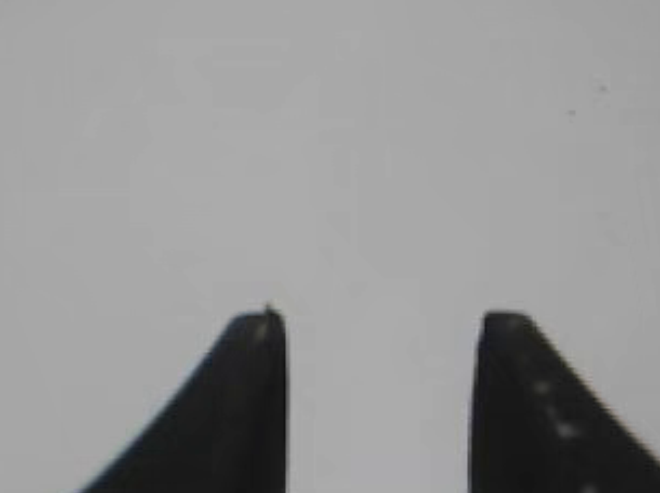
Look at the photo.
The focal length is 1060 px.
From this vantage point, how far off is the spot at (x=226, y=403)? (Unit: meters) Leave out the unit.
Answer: 0.10
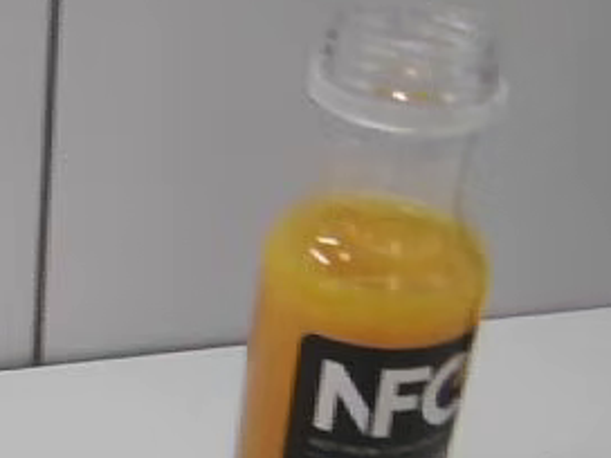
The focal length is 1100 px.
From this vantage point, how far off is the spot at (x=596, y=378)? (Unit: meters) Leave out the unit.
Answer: 0.45
